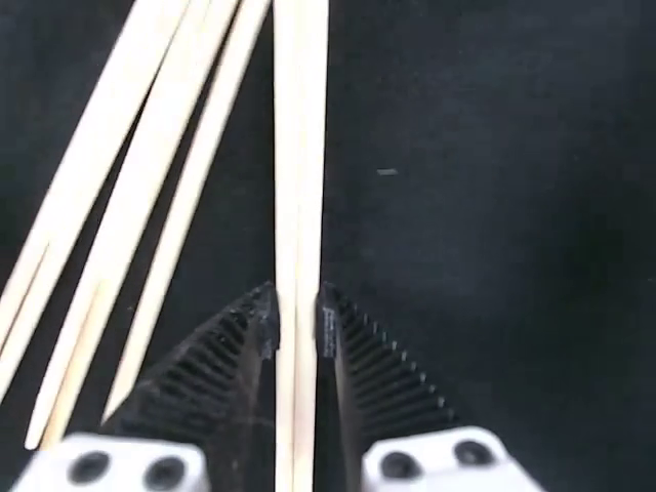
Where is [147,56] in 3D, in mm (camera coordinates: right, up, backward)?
(-48, 50, -128)

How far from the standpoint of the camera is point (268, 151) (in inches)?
5.34

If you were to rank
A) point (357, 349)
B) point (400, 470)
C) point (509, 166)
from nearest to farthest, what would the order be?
point (400, 470) → point (357, 349) → point (509, 166)

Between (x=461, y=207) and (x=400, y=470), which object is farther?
(x=461, y=207)

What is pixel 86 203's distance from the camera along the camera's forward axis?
0.138 meters

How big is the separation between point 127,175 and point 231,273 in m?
0.042

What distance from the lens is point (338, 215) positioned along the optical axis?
142 mm

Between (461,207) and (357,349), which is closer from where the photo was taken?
(357,349)

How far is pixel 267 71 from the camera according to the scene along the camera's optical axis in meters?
0.129

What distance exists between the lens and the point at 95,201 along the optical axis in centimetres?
13.9

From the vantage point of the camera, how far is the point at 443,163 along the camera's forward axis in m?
0.137

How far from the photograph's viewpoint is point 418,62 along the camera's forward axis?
0.128 metres

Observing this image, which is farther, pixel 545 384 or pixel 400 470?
pixel 545 384

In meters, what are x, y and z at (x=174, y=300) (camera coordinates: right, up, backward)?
(-0.047, -0.020, -0.148)

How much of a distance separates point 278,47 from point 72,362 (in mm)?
118

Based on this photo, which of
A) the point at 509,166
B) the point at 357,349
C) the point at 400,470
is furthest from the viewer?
the point at 509,166

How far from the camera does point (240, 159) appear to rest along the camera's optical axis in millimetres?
136

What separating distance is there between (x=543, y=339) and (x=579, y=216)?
0.043 metres

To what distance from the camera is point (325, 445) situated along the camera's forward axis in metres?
0.158

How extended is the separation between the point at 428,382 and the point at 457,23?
9.3cm

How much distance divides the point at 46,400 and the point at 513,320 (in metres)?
0.156

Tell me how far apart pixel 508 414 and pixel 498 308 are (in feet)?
0.137

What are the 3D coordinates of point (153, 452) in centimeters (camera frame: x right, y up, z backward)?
(-2.8, -3.5, -7.6)
